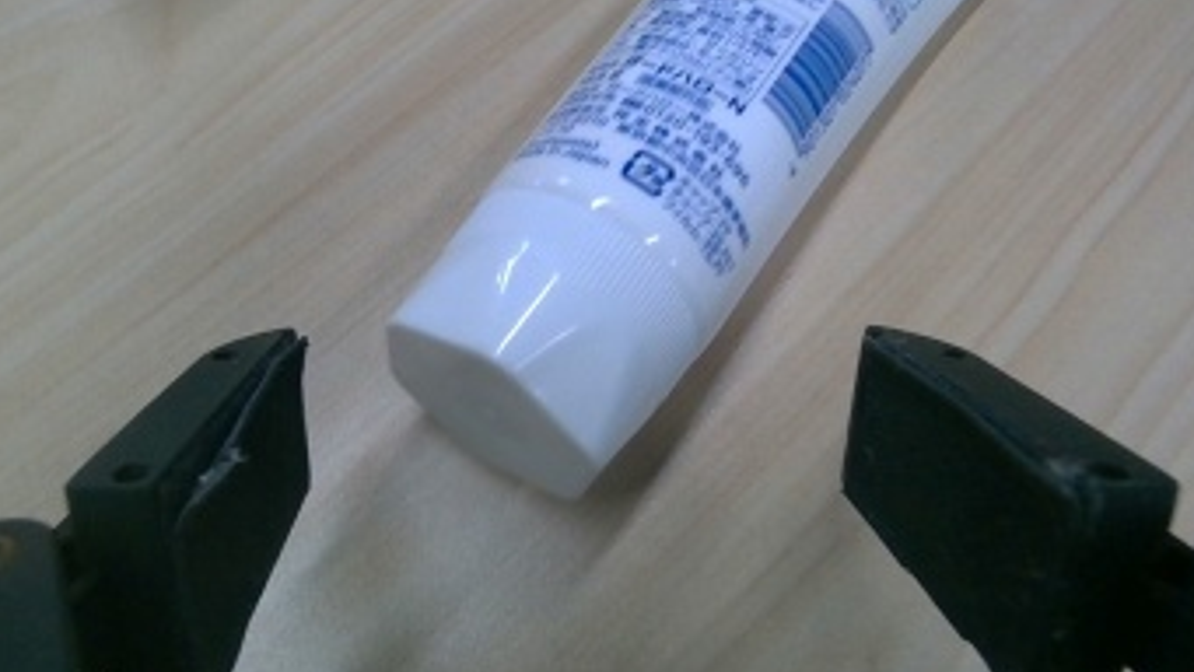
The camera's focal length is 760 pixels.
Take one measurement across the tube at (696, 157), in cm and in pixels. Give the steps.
True span ≈ 3.8 cm
Opposite edges: (586, 72), (785, 227)
Apparent span = sqrt((785 - 586)^2 + (227 - 72)^2) = 252 px
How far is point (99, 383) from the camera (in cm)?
12.9
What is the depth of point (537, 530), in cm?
11.9
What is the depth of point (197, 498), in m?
0.067
